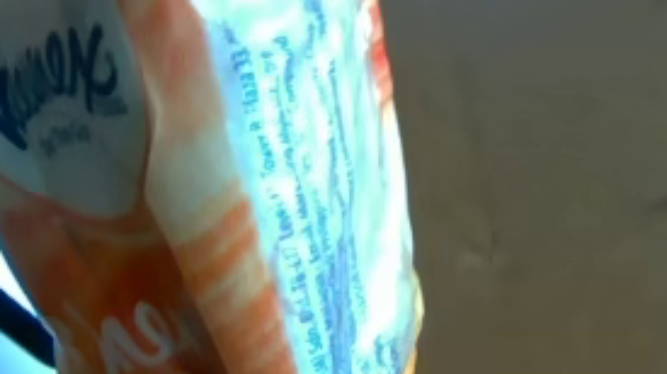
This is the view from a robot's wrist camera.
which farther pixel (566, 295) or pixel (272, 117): pixel (566, 295)
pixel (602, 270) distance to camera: 28 cm
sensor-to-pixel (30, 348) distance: 14 cm
